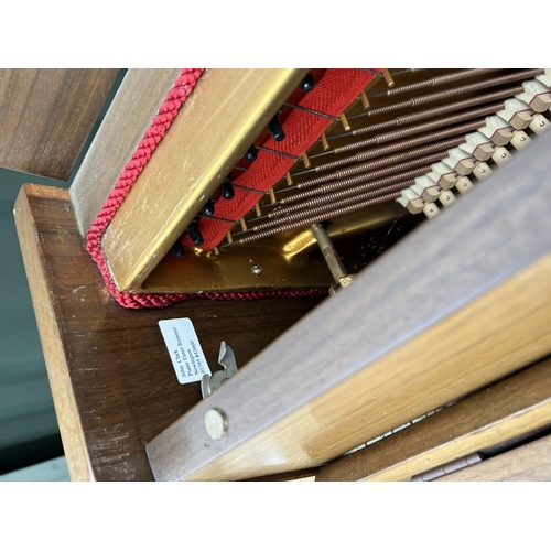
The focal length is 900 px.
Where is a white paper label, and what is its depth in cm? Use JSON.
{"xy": [184, 349], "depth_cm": 84.8}
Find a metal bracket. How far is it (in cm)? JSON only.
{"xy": [220, 375], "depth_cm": 80.9}
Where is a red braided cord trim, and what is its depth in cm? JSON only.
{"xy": [126, 186], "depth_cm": 78.2}
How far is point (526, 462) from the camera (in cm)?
68.8
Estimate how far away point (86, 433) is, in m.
0.744
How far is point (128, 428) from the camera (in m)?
0.769
